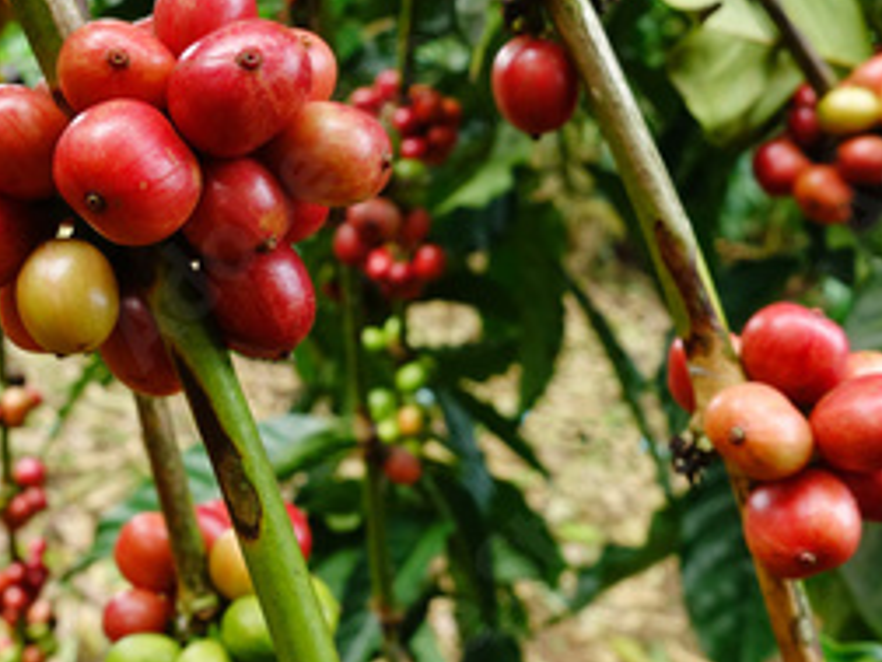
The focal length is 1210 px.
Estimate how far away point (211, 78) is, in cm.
11.1
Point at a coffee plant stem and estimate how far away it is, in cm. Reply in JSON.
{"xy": [180, 327], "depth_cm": 11.1}
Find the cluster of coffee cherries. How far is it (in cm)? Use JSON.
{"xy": [148, 176], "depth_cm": 10.7}
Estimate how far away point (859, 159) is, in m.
0.240
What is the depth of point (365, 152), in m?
0.119
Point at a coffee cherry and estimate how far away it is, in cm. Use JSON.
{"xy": [803, 523], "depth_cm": 14.7}
